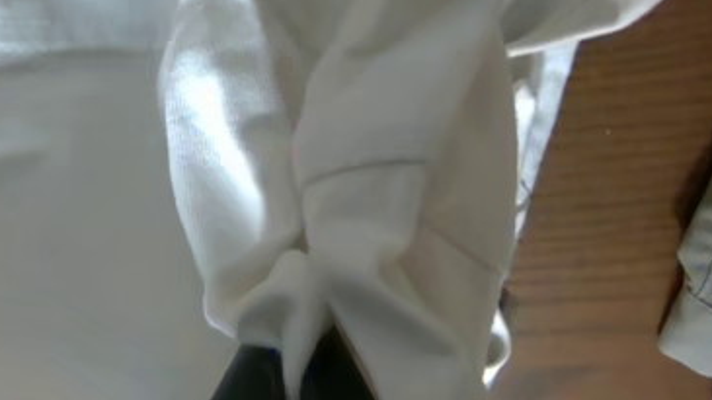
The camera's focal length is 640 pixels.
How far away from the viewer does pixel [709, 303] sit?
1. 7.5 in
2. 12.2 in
1
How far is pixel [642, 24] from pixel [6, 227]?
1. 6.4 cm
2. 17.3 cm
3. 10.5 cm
2
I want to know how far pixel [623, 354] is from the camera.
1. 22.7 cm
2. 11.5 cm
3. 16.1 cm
1
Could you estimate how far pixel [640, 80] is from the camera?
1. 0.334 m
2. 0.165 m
2
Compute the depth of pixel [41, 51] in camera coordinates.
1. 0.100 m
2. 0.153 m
2
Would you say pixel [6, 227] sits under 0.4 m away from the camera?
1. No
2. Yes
2
